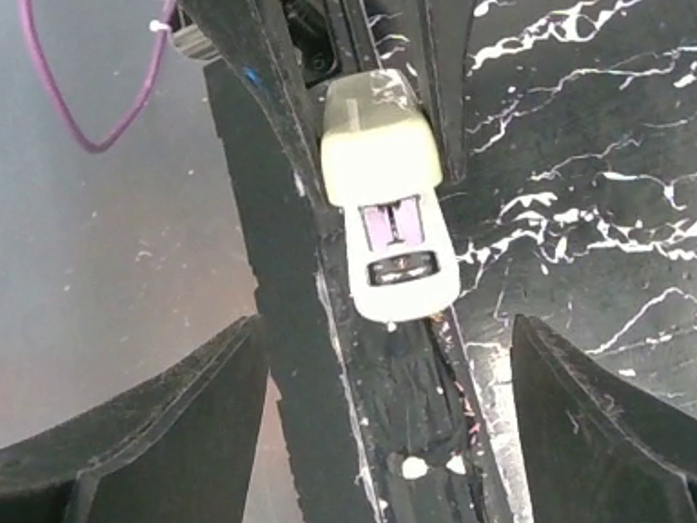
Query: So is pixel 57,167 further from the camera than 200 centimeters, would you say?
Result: No.
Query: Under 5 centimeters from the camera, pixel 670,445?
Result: No.
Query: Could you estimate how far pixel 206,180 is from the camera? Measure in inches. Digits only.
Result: 22
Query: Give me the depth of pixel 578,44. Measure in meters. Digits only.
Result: 0.44
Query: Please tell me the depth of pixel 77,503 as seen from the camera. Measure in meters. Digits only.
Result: 0.06
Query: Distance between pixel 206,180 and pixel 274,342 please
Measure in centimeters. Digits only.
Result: 14
